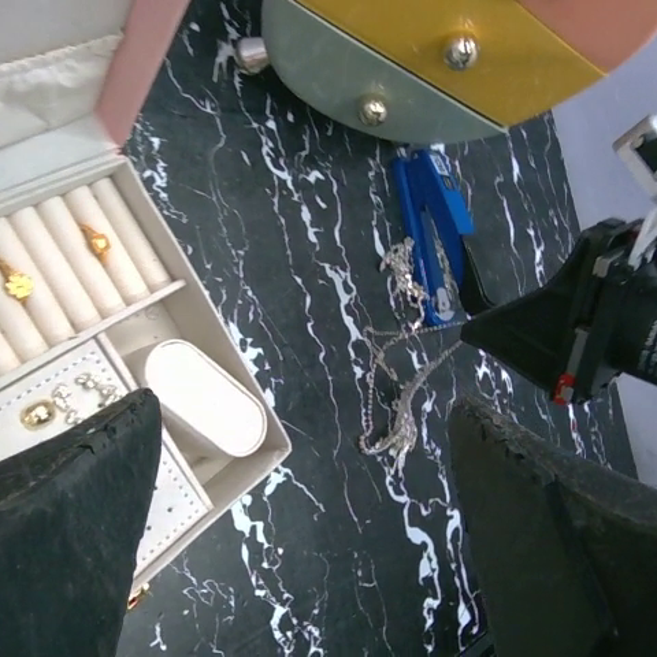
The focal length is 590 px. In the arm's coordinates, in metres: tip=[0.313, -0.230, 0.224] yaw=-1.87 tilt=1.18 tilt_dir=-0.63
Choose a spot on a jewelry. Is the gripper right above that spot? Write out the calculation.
Jewelry: pixel (18, 281)
Where the gripper would land: (57, 427)
Error right in the image ≈ -0.040 m
Error up in the image ≈ 0.058 m
Image right, in the arm's axes = (cos(yaw), sin(yaw)) = (cos(-1.87), sin(-1.87)) = (-0.295, -0.956)
Image up, in the arm's axes = (-sin(yaw), cos(yaw)) = (0.956, -0.295)
Move = error right × image right + error up × image up = -0.040 × (-0.295, -0.956) + 0.058 × (0.956, -0.295) = (0.067, 0.021) m
New position = tip + move = (0.313, -0.230) + (0.067, 0.021) = (0.380, -0.209) m
Distance to move = √(0.067² + 0.021²) = 0.070 m
Lined up (within 0.02 m)? 0.070 ≥ 0.02, so no
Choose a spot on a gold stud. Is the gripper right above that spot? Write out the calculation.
Gold stud: pixel (39, 414)
Where the gripper would land: (57, 427)
Error right in the image ≈ -0.028 m
Error up in the image ≈ 0.003 m
Image right, in the arm's axes = (cos(yaw), sin(yaw)) = (cos(-1.87), sin(-1.87)) = (-0.295, -0.956)
Image up, in the arm's axes = (-sin(yaw), cos(yaw)) = (0.956, -0.295)
Move = error right × image right + error up × image up = -0.028 × (-0.295, -0.956) + 0.003 × (0.956, -0.295) = (0.011, 0.026) m
New position = tip + move = (0.313, -0.230) + (0.011, 0.026) = (0.324, -0.204) m
Distance to move = √(0.011² + 0.026²) = 0.028 m
Lined up (within 0.02 m)? 0.028 ≥ 0.02, so no
